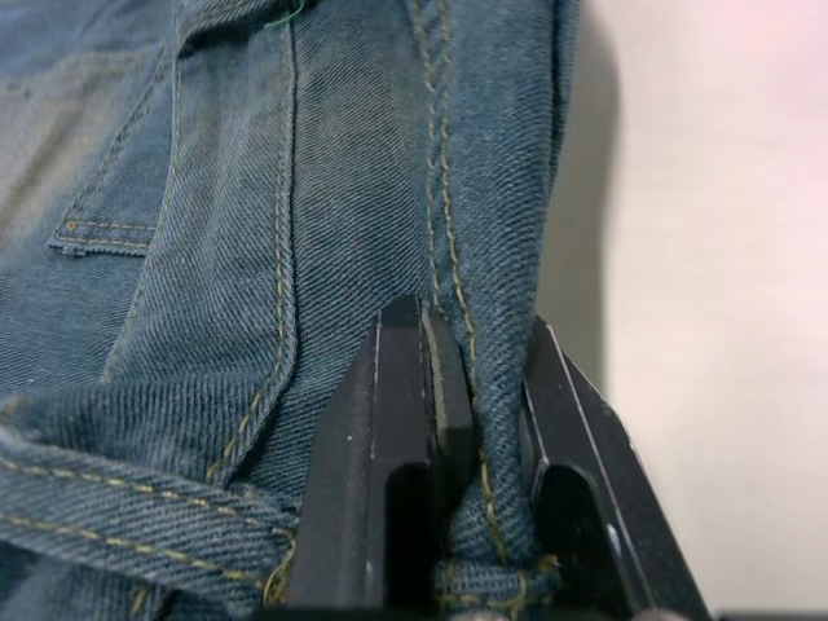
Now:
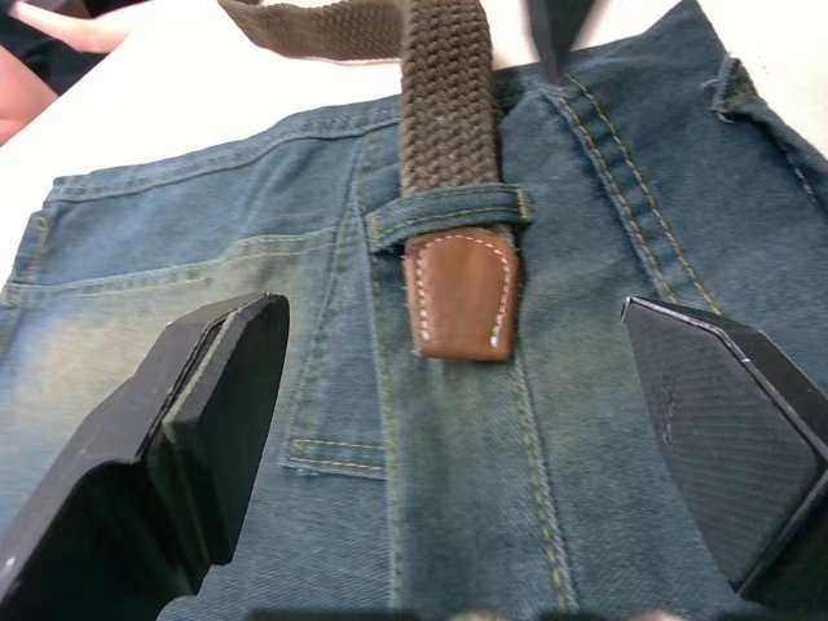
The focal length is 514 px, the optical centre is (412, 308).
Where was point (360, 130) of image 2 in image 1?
out of view
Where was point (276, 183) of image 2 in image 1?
[121, 7]
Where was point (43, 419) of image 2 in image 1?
out of view
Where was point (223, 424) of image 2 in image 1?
on the gripper
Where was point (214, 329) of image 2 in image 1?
on the gripper
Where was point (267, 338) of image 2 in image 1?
on the gripper
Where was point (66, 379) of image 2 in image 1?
out of view
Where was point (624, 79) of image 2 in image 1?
out of view
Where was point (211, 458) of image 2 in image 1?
on the gripper
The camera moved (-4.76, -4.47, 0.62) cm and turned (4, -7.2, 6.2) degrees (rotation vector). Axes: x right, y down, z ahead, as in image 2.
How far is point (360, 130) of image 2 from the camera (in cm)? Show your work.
Same point in image 1: out of view, so can't triangulate
Estimated depth ~ 23.6 cm
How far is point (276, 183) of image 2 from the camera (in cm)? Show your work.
Same point in image 1: (121, 7)
Lens distortion: small
With the camera's turn undone = (121, 7) rotated by (-4, 7.2, -6.2) degrees = (184, 96)
Parallax in x = 184 - 276 = -92 px
Pixels from centre = 184 - 412 = -228 px
Depth = (focal length * move right - pixels from centre * move ahead) / parallax = (514 * (-4.76) - (-228) * 0.62) / (-92) = (-2446.64 - (-141.36)) / (-92) = -2305.28 / (-92) = 25.1 cm
